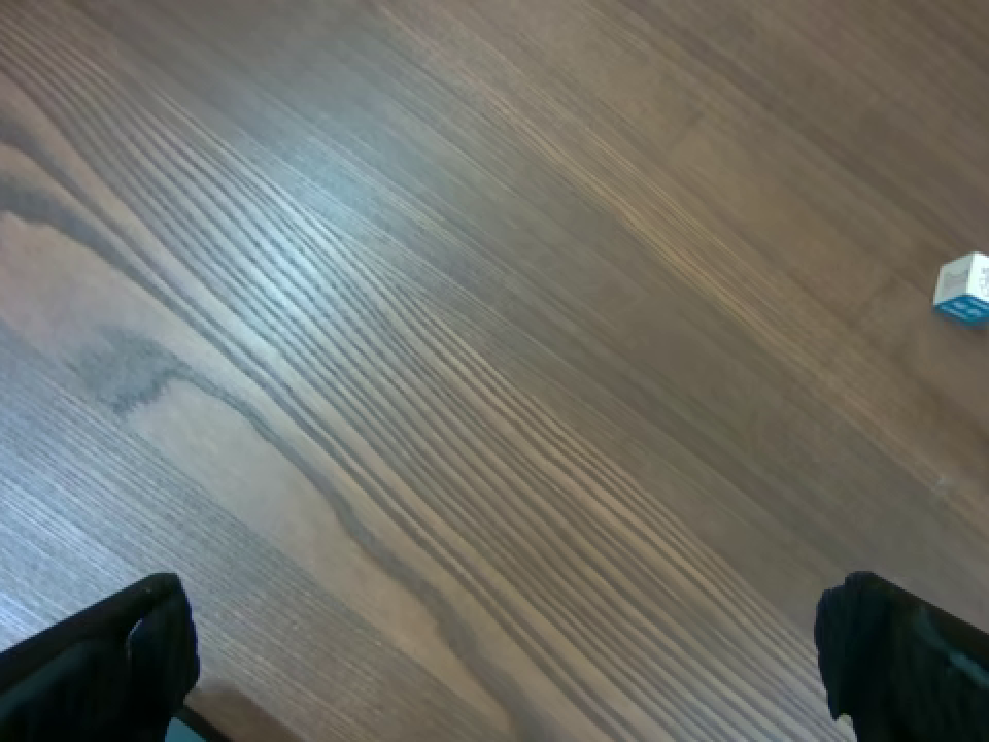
How far is the baseball cube seen at (975, 281) laterally from where the fingertips are? Tell me briefly.
Answer: That's 28.7 cm to the right.
What depth does the camera see the baseball cube seen at (975, 281) at? Tell me briefly.
Answer: About 41.6 cm.
